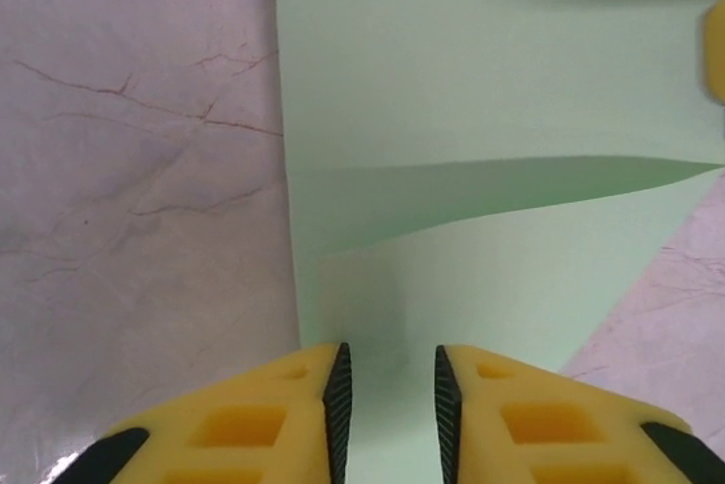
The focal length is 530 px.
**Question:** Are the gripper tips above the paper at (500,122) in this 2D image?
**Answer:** no

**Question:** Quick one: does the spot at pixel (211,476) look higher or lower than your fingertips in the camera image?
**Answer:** lower

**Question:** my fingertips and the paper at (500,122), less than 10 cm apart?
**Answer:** yes

